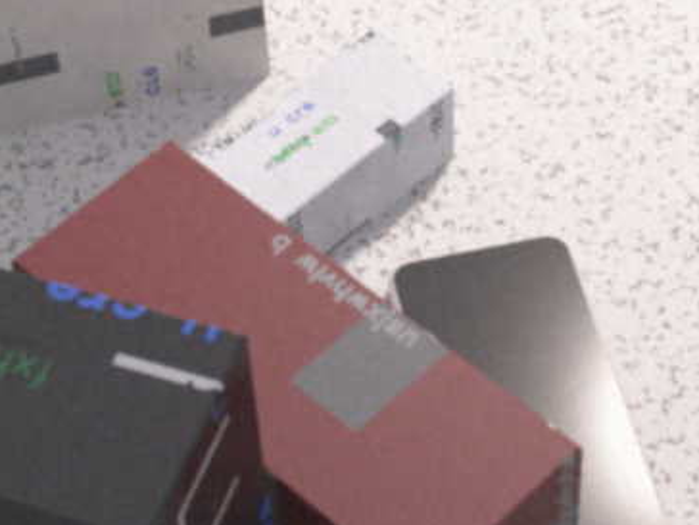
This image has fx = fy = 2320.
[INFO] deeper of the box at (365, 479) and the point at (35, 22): point at (35, 22)
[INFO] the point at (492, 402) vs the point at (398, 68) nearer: point at (492, 402)
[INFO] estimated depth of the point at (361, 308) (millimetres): 601
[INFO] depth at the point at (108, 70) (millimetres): 916
